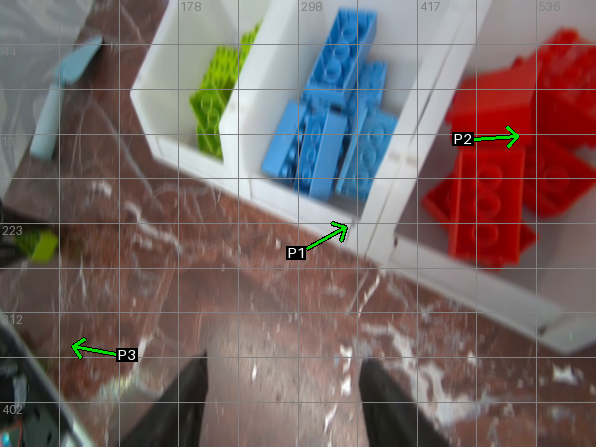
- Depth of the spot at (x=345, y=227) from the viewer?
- 188 millimetres
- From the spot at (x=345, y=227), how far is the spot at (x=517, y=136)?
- 113 millimetres
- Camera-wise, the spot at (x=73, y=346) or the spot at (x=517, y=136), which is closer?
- The spot at (x=517, y=136)
